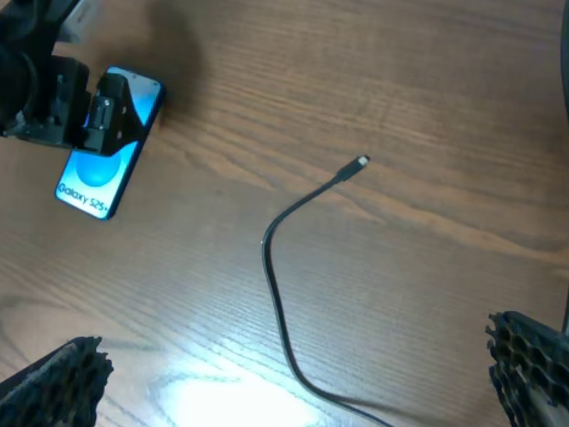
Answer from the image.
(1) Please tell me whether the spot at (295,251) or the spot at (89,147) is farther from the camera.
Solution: The spot at (295,251) is more distant.
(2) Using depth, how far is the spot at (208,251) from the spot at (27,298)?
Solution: Somewhere around 21.6cm.
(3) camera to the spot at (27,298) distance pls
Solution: Its depth is about 42.5cm.
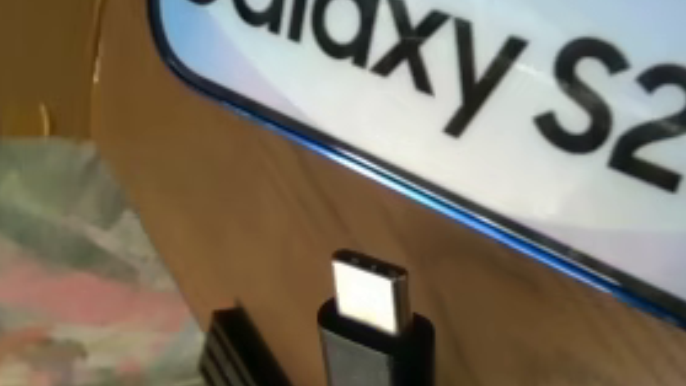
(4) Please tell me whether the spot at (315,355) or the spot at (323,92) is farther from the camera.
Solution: The spot at (315,355) is more distant.
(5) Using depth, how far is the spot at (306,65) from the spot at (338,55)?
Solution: Somewhere around 0.4cm.
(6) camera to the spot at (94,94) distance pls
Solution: Its depth is about 84.2cm.
